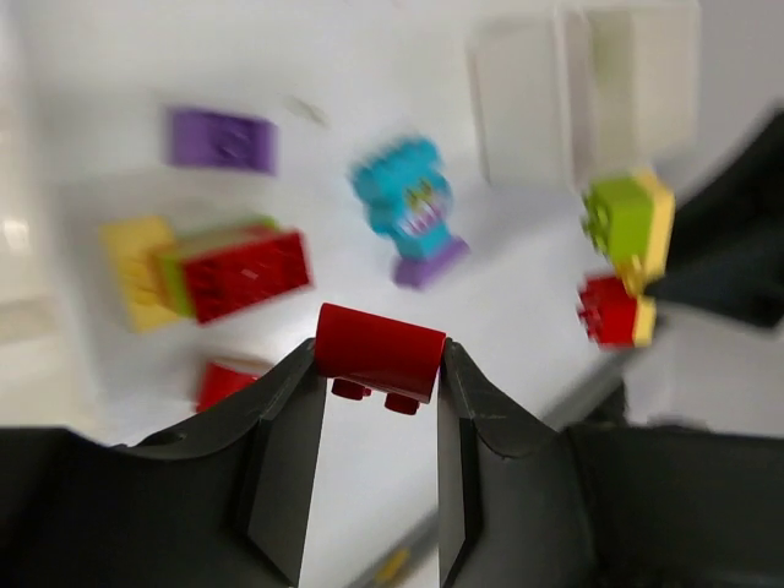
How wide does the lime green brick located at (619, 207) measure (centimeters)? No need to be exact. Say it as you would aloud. three centimetres
